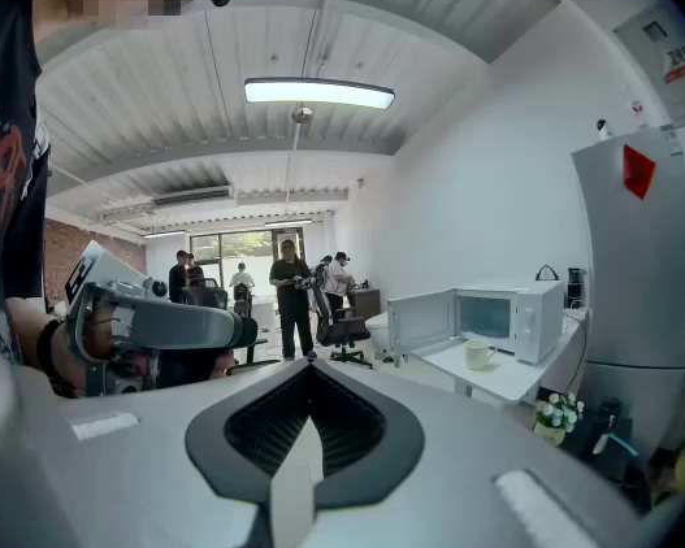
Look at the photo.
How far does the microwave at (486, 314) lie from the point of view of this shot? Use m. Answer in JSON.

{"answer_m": 0.93}

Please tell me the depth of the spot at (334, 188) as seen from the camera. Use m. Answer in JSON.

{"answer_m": 4.07}

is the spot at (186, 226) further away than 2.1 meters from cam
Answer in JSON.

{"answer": true}

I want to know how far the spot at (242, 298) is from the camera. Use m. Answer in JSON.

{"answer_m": 3.79}

